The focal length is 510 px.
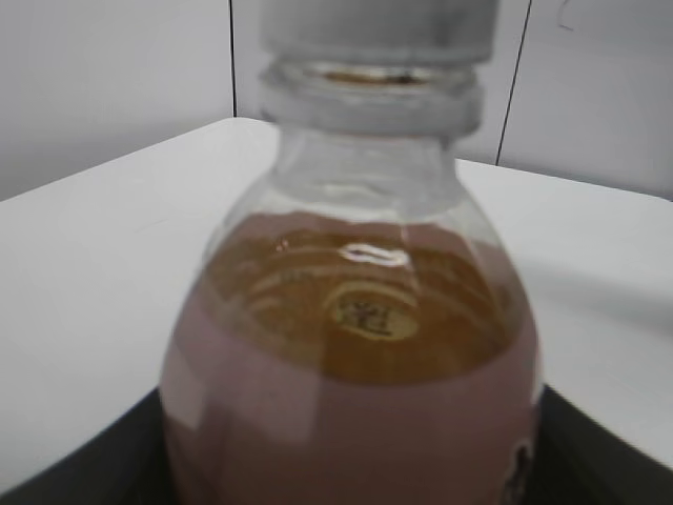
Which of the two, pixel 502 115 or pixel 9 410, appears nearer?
pixel 9 410

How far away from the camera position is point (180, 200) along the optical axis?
46.2 centimetres

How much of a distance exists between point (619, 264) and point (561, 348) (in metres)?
0.13

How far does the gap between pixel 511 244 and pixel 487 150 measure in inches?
7.93

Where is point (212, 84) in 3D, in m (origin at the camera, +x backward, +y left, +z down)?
(-0.686, 0.167, -0.203)

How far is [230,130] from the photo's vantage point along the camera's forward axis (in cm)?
64.3

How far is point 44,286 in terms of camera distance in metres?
0.33

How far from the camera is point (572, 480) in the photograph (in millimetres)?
72

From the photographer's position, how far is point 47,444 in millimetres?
232

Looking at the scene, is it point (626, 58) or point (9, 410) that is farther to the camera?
point (626, 58)

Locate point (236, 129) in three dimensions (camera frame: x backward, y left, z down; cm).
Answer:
(-64.9, 12.9, -13.6)

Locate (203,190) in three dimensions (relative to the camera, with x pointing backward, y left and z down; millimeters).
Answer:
(-483, 127, -44)

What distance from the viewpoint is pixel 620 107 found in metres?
0.50

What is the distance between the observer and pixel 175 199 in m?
0.46

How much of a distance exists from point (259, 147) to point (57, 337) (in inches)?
13.86

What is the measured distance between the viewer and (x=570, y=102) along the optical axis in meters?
0.52

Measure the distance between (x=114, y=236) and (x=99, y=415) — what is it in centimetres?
18.1

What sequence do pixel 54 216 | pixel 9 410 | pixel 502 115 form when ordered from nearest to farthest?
pixel 9 410 → pixel 54 216 → pixel 502 115

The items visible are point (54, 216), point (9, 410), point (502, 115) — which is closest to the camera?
point (9, 410)

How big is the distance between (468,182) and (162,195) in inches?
11.55

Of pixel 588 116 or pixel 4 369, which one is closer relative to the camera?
pixel 4 369

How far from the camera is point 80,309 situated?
317 mm

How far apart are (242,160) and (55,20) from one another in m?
0.21
